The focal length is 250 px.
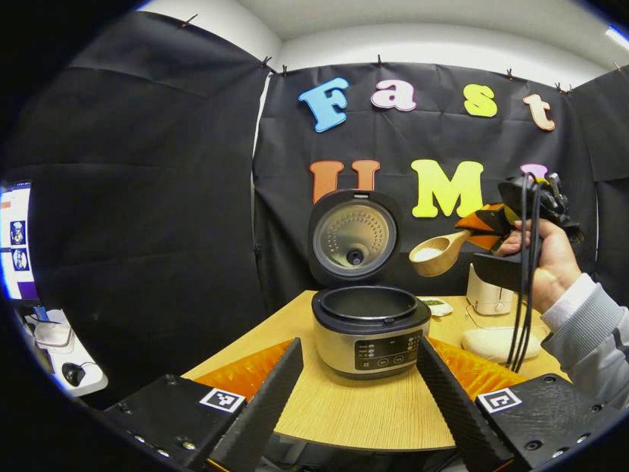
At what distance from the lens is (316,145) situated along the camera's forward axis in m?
1.021

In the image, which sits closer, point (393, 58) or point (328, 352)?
point (328, 352)

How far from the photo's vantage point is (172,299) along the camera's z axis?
29.43 inches

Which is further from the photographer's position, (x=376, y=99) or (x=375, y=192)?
(x=376, y=99)

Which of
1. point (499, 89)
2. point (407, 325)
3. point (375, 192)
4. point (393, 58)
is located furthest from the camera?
point (393, 58)

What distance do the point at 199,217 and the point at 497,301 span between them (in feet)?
3.461

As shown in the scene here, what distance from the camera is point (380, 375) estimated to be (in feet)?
1.111

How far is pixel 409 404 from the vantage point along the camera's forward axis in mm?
258

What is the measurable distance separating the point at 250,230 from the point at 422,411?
3.278 ft

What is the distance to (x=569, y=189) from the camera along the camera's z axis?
23.40 inches

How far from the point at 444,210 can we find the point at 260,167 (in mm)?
850

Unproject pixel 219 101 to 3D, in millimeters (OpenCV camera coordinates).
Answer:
(-454, -643, 833)

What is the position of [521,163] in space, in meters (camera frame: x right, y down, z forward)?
(0.899, -0.387, 0.733)

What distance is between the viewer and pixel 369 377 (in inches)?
13.39

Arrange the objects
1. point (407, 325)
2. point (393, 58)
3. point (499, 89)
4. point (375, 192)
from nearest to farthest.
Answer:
1. point (407, 325)
2. point (375, 192)
3. point (499, 89)
4. point (393, 58)

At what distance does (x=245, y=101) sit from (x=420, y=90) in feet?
2.722

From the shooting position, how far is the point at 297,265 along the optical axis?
1.064 m

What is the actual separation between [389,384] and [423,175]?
873mm

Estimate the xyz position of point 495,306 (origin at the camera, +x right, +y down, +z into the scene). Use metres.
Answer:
(0.501, 0.235, 0.516)

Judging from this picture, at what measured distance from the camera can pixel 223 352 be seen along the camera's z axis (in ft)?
1.461

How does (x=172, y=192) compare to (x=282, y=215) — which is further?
(x=282, y=215)

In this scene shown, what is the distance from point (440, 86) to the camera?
0.823 m

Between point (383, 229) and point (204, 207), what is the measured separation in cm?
69.4
